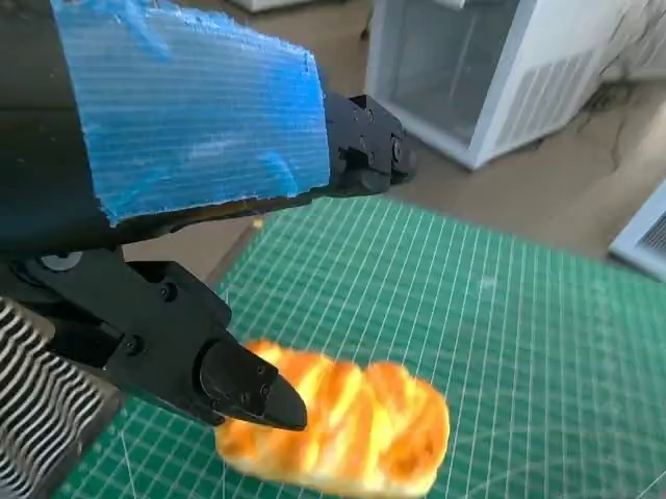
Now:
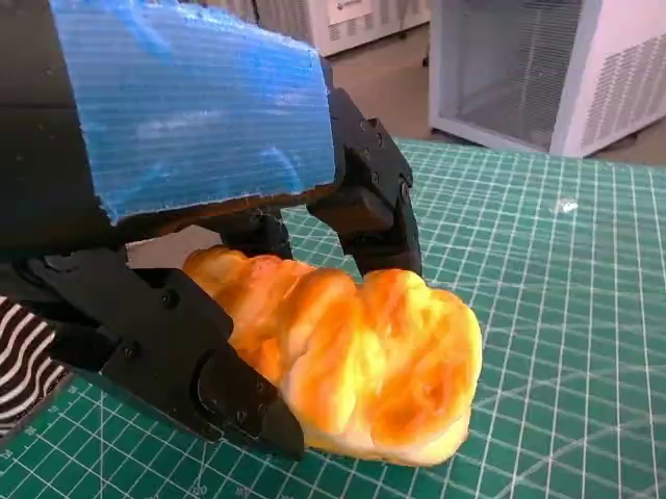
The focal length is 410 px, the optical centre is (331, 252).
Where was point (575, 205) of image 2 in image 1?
[495, 282]
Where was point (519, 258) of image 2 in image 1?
[452, 331]
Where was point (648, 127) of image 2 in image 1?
[551, 135]
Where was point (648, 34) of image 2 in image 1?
[560, 54]
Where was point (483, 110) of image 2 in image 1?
[415, 97]
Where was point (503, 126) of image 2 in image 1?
[432, 116]
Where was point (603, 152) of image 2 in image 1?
[512, 153]
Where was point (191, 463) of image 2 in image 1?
out of view
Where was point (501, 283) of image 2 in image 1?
[439, 353]
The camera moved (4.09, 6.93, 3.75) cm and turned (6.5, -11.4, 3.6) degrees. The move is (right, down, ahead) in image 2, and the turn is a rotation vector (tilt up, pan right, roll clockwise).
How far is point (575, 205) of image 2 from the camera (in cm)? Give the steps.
Match in image 1: (495, 282)
Lens distortion: small
Without the rotation = (495, 282) rotated by (-6.5, 11.4, -3.6) degrees = (606, 321)
Parallax in y = 321 - 205 = 116 px
Pixels from centre = 321 - 252 = 69 px
Depth = (focal length * move down - pixels from centre * move ahead) / parallax = (410 * 6.93 - 69 * 3.75) / 116 = (2841.3 - 258.75) / 116 = 2582.55 / 116 = 22.3 cm
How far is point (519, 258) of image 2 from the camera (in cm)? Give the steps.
Match in image 1: (452, 331)
Lens distortion: small
Without the rotation = (452, 331) rotated by (-6.5, 11.4, -3.6) degrees = (560, 378)
Parallax in y = 378 - 258 = 120 px
Pixels from centre = 378 - 252 = 126 px
Depth = (focal length * move down - pixels from centre * move ahead) / parallax = (410 * 6.93 - 126 * 3.75) / 120 = (2841.3 - 472.5) / 120 = 2368.8 / 120 = 19.7 cm
